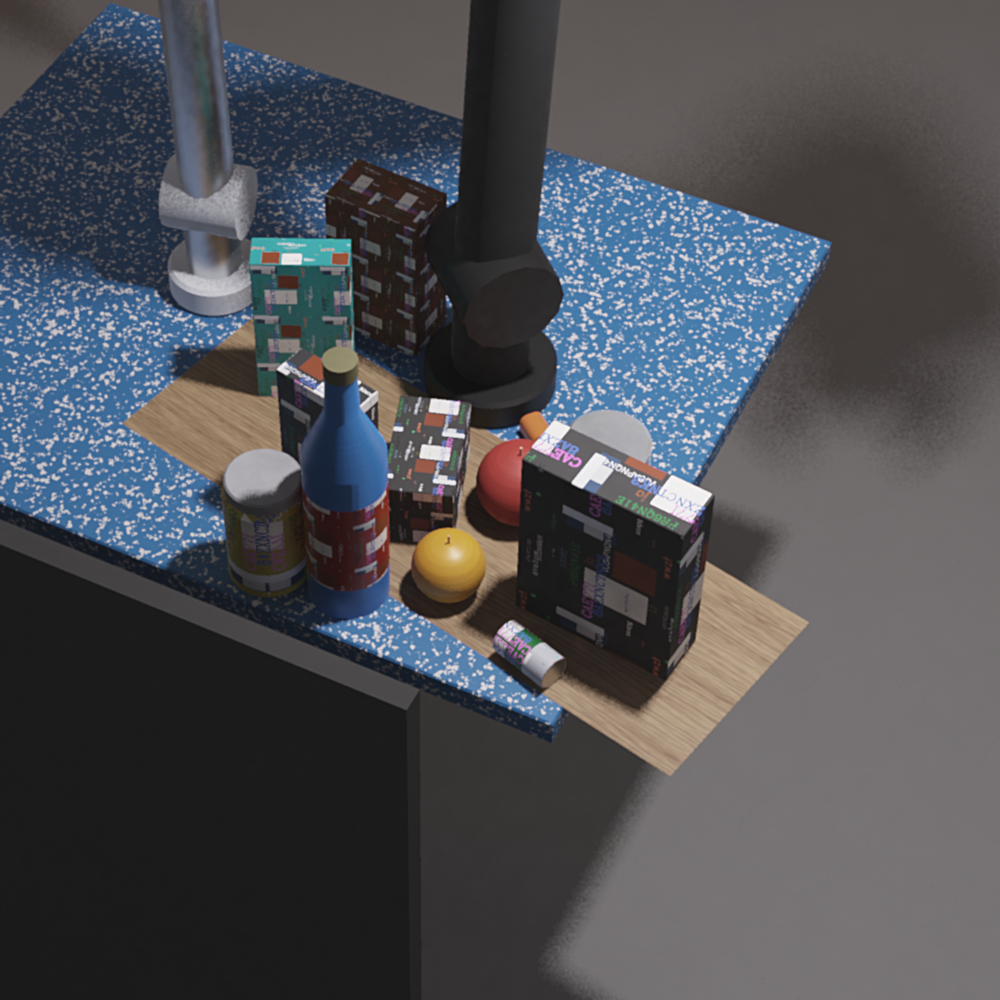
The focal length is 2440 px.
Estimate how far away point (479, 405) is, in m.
2.372
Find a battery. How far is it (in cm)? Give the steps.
Position in the image: (529, 654)
Opposite edges: (499, 630), (559, 677)
Span in the image = √((559 − 499)² + (677 − 630)²) = 76 px
Real span ≈ 6.8 cm
Depth = focal length × real span / span in the image = 2440 × 6.8 / 76 = 218.3 cm
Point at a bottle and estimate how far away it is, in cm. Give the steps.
Position in the image: (345, 498)
Opposite edges: (302, 483), (387, 481)
Span in the image = √((387 − 302)² + (483 − 481)²) = 85 px
Real span ≈ 7.5 cm
Depth = focal length × real span / span in the image = 2440 × 7.5 / 85 = 215.3 cm
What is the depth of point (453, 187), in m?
2.627
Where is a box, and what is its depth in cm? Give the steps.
Position in the image: (299, 301)
Opposite edges: (253, 317), (352, 314)
Span in the image = √((352 − 253)² + (317 − 314)²) = 99 px
Real span ≈ 9.5 cm
Depth = focal length × real span / span in the image = 2440 × 9.5 / 99 = 234.1 cm
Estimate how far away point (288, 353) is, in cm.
237.2
